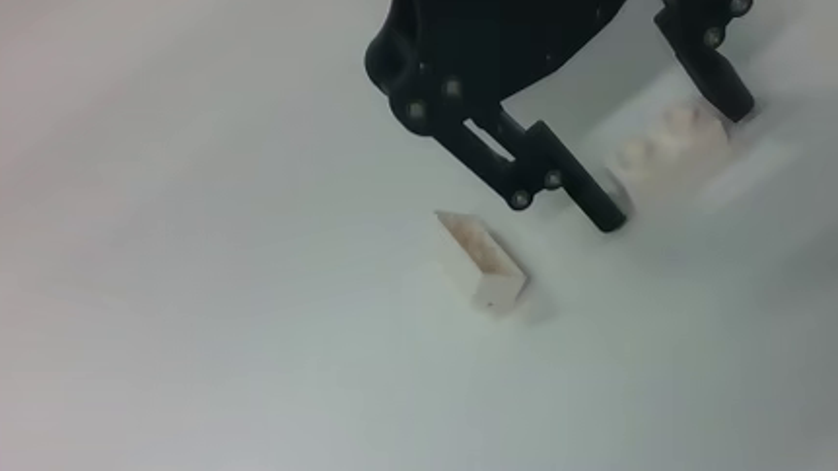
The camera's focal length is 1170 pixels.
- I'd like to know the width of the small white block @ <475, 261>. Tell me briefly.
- Probably around 0.016 meters.
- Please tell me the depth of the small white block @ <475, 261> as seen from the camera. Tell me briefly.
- 0.333 meters from the camera.
